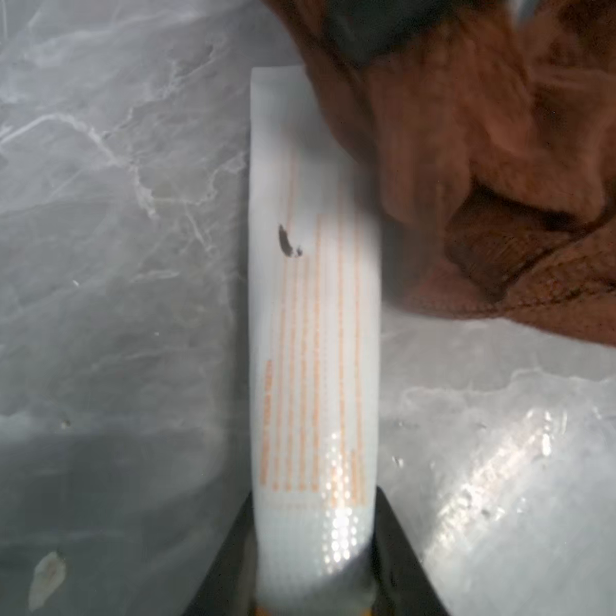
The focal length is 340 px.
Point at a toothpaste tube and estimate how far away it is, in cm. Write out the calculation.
Pixel: (313, 346)
Edge pixels: (249, 341), (379, 341)
Span in the image = 379 - 249 = 130 px
Actual span ≈ 3.5 cm
Depth = focal length * actual span / span in the image = 340 * 3.5 / 130 = 9.2 cm
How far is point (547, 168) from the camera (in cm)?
8.8
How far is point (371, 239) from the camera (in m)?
0.101
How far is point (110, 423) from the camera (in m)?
0.101
